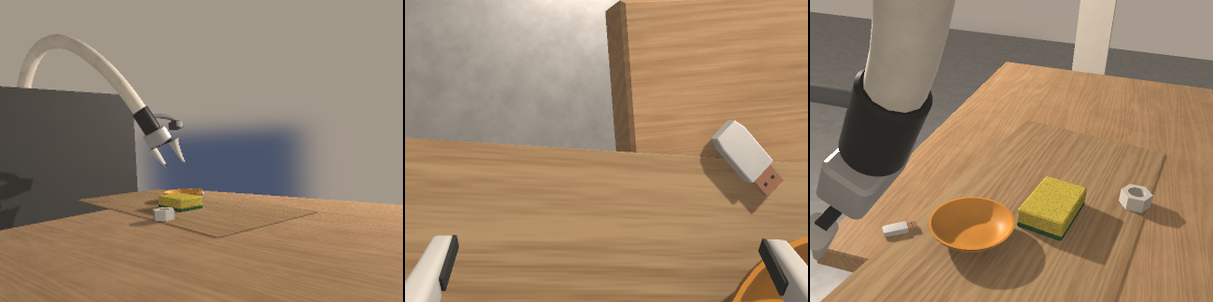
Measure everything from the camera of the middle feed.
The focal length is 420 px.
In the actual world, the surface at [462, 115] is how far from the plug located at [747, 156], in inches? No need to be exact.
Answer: 36 inches
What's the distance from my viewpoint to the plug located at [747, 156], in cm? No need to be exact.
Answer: 22 centimetres
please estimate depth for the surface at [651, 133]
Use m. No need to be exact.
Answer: 0.21 metres
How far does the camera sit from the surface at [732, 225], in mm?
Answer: 225 millimetres
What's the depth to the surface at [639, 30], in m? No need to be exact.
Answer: 0.20 metres
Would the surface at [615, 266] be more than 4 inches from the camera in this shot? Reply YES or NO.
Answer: YES
